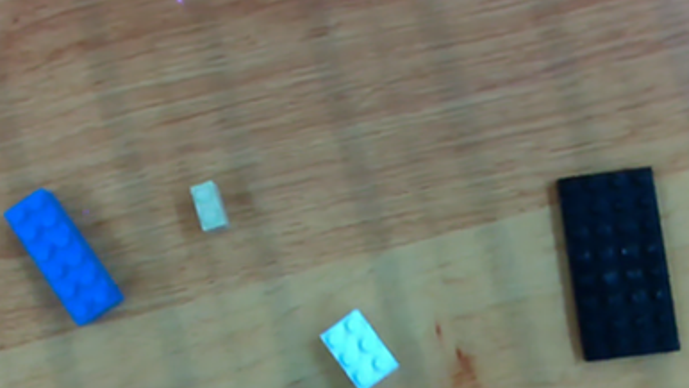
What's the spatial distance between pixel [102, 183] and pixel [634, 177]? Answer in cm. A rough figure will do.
18 centimetres
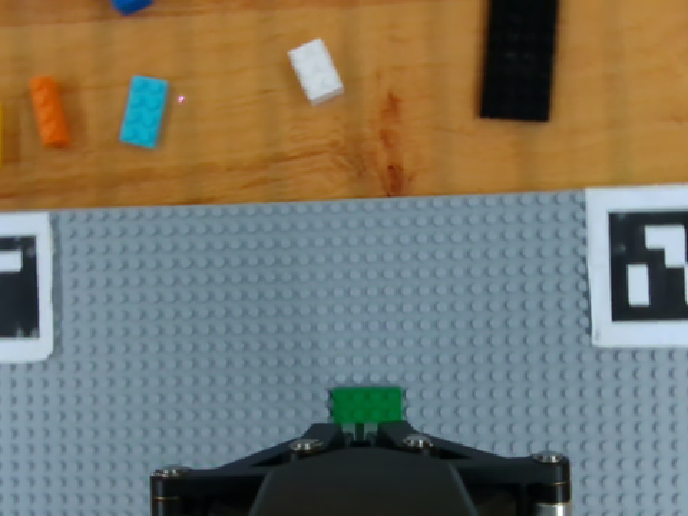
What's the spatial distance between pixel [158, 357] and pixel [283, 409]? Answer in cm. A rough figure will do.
6 centimetres
